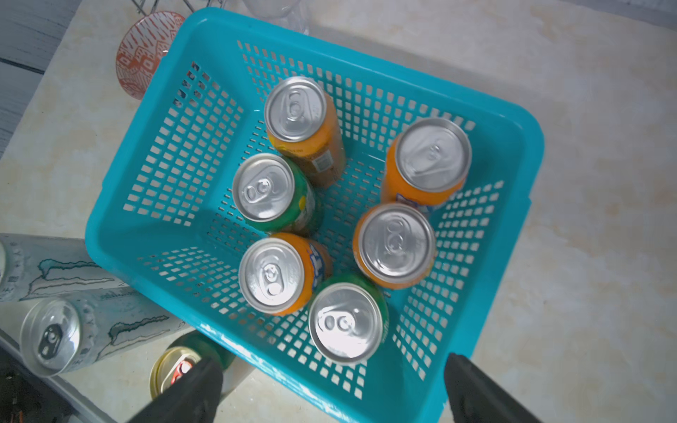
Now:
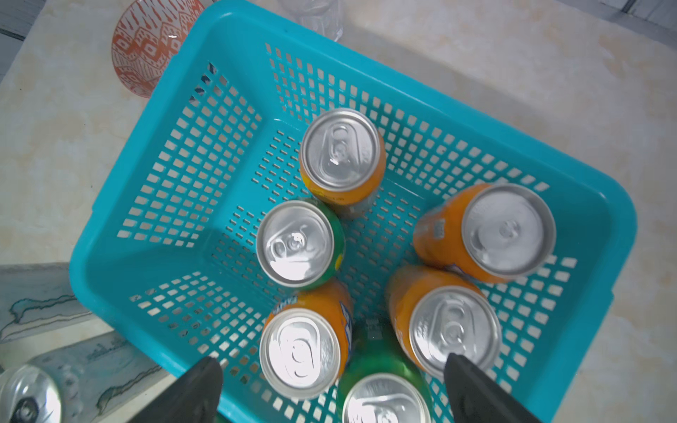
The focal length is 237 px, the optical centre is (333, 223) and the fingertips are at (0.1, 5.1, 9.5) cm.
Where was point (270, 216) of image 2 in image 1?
[243, 170]
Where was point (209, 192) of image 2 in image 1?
[201, 175]
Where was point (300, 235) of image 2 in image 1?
[267, 180]
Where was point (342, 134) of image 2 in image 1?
[296, 97]
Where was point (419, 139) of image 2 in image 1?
[368, 103]
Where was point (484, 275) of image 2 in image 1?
[420, 196]
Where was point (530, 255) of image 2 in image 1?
[454, 173]
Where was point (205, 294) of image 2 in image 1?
[201, 261]
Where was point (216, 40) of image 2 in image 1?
[197, 42]
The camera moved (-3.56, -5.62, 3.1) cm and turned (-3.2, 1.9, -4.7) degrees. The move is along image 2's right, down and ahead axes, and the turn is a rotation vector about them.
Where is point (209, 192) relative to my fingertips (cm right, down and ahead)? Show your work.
Same point in image 1: (201, 175)
Lens distortion: small
Corrected for the turn = (201, 175) rotated by (3.2, -1.9, 4.7) degrees = (194, 149)
Shift in y = 149 - 192 = -43 px
Pixels from centre = 149 - 223 = -74 px
Depth = (focal length * move down - pixels from centre * move ahead) / shift = (237 * (-5.62) - (-74) * 3.1) / (-43) = (-1331.94 - (-229.4)) / (-43) = -1102.54 / (-43) = 25.6 cm
Right of the camera = (x - centre x) * depth / focal length = (209 - 333) * 25.6 / 237 = -13.4 cm
Down from the camera = (y - centre y) * depth / focal length = (192 - 223) * 25.6 / 237 = -3.3 cm
From the fingertips = (right, down, depth) - fingertips = (-13.4, -3.3, 25.6) - (0.1, 5.1, 9.5) = (-13.5, -8.4, 16.1) cm
Between the fingers? no
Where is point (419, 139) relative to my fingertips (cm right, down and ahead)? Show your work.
Same point in image 1: (368, 103)
Lens distortion: small, but non-square pixels can throw off triangulation
Estimated depth: about 21.0 cm
Right of the camera: about 7.6 cm
Down from the camera: about -7.0 cm
From the fingertips = (right, down, depth) - fingertips = (7.6, -7.0, 21.0) - (0.1, 5.1, 9.5) = (7.5, -12.1, 11.5) cm
Between the fingers? no
